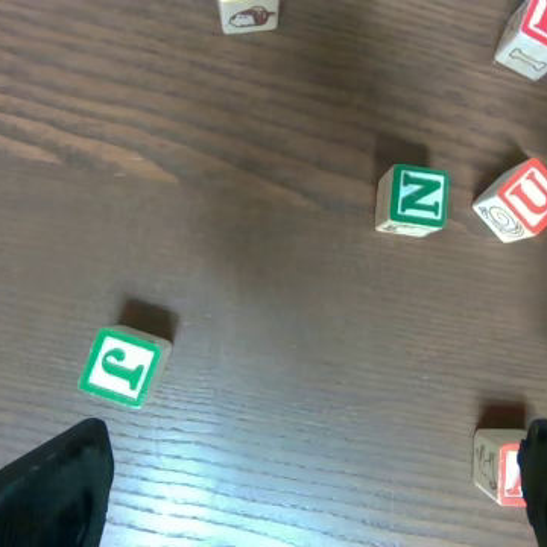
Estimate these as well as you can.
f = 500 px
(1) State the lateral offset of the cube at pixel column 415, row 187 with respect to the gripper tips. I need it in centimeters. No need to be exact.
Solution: right 5 cm
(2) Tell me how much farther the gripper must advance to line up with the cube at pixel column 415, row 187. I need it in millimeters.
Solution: around 167 mm
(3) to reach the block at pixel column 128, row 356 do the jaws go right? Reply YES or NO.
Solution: NO
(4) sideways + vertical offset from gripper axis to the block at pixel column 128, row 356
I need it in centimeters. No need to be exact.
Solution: left 8 cm, down 6 cm
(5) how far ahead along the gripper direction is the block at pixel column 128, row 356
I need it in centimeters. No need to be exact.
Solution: around 11 cm
